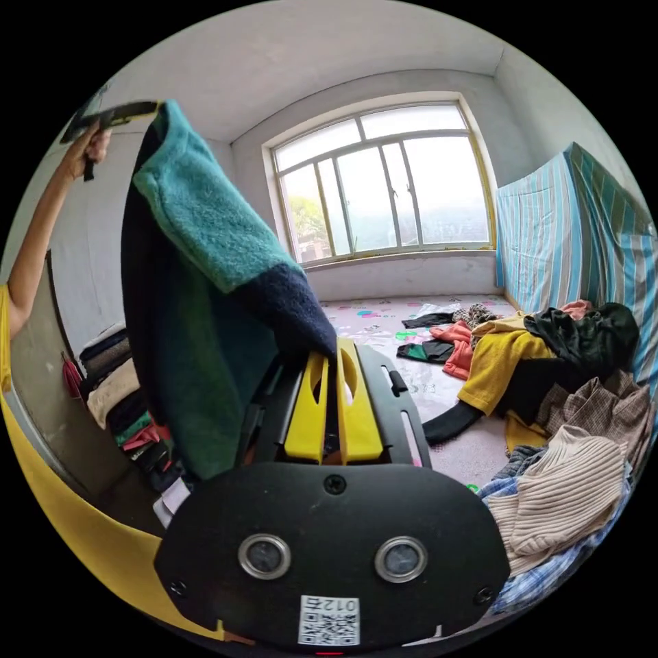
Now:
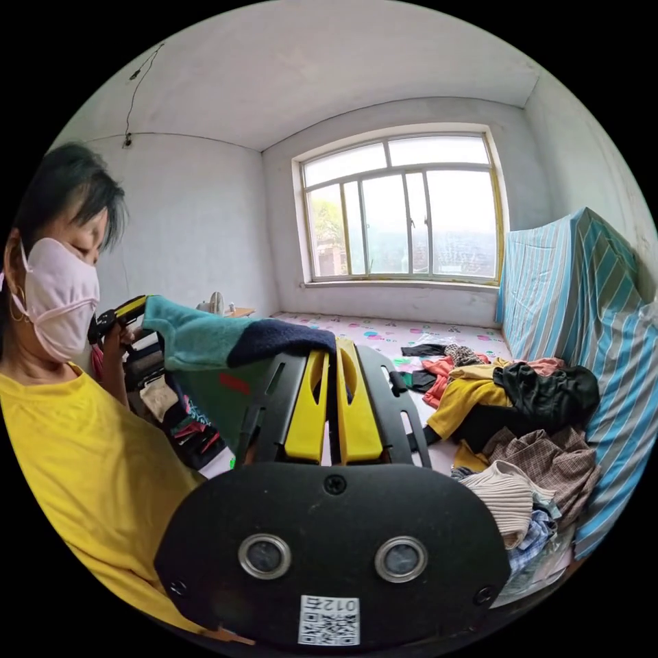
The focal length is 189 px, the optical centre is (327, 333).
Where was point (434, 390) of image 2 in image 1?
[455, 358]
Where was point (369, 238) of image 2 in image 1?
[350, 215]
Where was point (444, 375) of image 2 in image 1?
[463, 339]
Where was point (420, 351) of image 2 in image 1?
[425, 321]
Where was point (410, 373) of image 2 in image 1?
[420, 345]
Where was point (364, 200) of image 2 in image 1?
[341, 176]
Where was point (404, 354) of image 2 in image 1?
[407, 326]
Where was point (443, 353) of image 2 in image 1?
[451, 320]
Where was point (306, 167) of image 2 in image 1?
[278, 152]
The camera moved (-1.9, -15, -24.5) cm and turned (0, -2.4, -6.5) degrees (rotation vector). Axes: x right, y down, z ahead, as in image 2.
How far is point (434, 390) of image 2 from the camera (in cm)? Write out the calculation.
Match in image 1: (455, 358)
Lens distortion: too large to triangulate
Depth: about 97.5 cm
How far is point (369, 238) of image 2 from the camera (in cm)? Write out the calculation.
Match in image 1: (350, 215)
Lens distortion: too large to triangulate
Depth: about 228.1 cm
